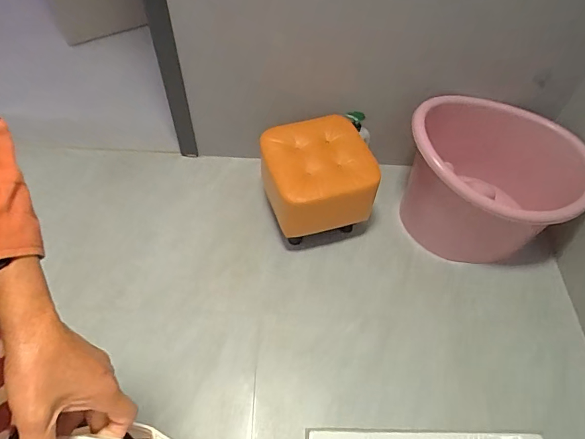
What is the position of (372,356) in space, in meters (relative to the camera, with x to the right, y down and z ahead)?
(0.231, 0.393, 1.205)

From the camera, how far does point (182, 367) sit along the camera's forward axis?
1138mm

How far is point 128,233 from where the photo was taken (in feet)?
4.49

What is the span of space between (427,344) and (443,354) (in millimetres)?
53

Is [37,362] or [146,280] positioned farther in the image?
[146,280]

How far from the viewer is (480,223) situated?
4.609 feet

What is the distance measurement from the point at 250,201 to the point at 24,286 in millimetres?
1166

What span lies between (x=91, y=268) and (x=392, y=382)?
0.94m

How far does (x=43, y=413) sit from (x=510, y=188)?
1479 millimetres

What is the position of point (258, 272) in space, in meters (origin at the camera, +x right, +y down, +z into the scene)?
(-0.105, 0.166, 1.301)

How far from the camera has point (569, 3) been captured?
1.13 m

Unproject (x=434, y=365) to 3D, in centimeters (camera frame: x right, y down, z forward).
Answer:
(40.9, 42.1, 120.7)

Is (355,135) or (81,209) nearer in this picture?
(355,135)

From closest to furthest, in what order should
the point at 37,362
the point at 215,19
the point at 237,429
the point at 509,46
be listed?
the point at 37,362, the point at 237,429, the point at 215,19, the point at 509,46

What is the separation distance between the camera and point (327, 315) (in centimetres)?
125.3

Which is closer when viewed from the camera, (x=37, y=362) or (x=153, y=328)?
(x=37, y=362)

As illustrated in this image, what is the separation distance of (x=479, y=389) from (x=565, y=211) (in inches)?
21.41

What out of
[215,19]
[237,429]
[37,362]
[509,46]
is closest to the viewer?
[37,362]

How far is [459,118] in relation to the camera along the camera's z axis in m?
1.29

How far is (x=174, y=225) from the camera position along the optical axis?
140.7cm

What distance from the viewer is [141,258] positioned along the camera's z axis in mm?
1321

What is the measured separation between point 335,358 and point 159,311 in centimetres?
53.1

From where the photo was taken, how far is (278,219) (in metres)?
1.36
